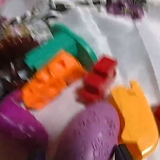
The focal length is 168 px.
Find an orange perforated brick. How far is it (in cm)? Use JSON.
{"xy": [52, 79], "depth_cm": 14.2}
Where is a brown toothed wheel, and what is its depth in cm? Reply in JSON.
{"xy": [9, 49], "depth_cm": 14.1}
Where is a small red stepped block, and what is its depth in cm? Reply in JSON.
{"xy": [98, 79], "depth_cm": 14.2}
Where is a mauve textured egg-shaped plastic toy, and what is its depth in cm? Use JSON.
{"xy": [87, 144], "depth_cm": 10.2}
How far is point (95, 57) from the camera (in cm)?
16.1
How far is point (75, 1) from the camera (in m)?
0.246
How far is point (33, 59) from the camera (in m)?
0.152
